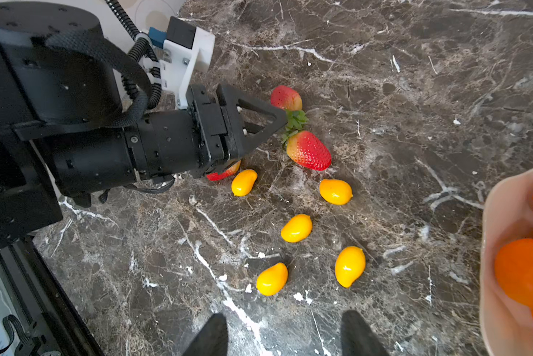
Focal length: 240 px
finger-to-red strawberry at (308, 150) gap	21.9 centimeters
fingertip plane to the fruit bowl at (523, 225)	10.0 centimeters
